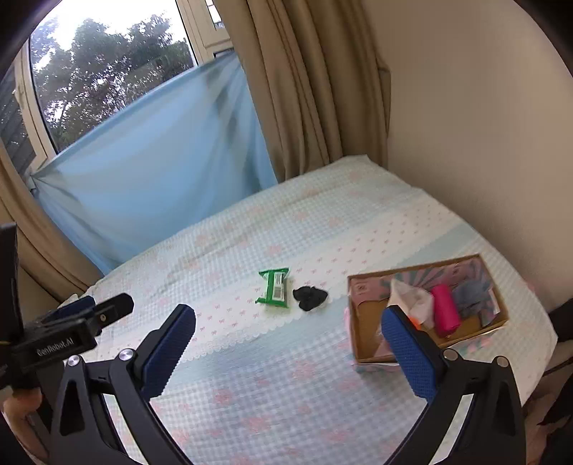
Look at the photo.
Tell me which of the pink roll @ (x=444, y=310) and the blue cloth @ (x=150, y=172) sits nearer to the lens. the pink roll
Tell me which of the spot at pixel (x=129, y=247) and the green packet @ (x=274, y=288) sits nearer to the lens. the green packet @ (x=274, y=288)
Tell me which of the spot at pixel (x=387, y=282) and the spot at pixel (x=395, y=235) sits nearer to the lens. the spot at pixel (x=387, y=282)
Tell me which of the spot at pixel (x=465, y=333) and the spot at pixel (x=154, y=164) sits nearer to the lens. the spot at pixel (x=465, y=333)
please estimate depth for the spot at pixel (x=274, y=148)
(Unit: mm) 845 millimetres
